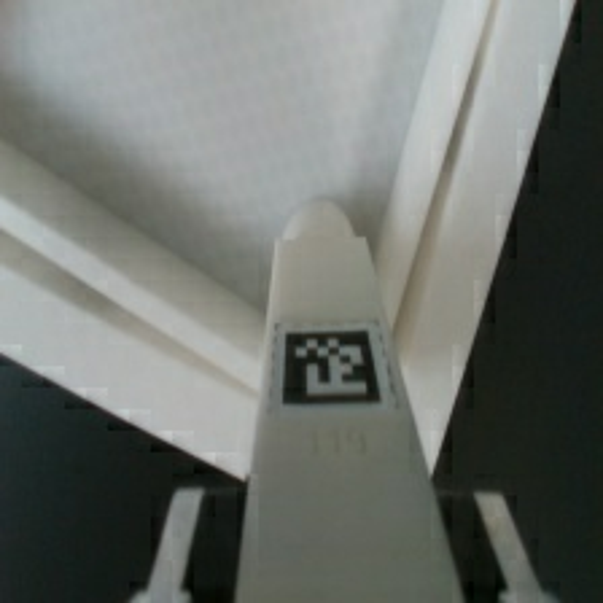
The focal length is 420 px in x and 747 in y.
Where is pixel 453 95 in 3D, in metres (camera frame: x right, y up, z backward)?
(0.048, 0.036, -0.137)

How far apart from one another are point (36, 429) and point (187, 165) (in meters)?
0.105

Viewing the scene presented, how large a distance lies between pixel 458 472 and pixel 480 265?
7.4 centimetres

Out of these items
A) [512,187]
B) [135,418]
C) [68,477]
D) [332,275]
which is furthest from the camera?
[68,477]

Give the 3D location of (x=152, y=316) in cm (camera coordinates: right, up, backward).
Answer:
(-5.6, -0.4, -15.6)

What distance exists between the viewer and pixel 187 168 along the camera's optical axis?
172 mm

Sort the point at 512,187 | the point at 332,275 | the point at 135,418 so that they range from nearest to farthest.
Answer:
the point at 332,275 → the point at 512,187 → the point at 135,418

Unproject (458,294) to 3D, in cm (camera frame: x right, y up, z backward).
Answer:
(5.5, 0.0, -15.2)

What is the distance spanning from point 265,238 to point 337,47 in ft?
0.169

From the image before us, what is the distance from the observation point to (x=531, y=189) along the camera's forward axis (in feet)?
0.564

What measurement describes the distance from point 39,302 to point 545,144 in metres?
0.195

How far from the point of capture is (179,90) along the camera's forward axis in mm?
166

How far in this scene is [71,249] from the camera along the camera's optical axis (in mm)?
156

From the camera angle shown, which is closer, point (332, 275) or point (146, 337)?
point (332, 275)

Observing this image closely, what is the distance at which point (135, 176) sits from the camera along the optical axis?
17.3 cm

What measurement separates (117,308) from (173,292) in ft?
0.066

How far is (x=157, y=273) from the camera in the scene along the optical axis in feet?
0.547

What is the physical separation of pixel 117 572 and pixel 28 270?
0.333 ft

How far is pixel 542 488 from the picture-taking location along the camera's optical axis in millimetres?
201

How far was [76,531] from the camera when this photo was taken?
0.211 meters

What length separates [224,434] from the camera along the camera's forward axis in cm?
16.5

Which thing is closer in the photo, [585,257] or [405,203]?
[405,203]

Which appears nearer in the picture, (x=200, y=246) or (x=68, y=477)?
(x=200, y=246)
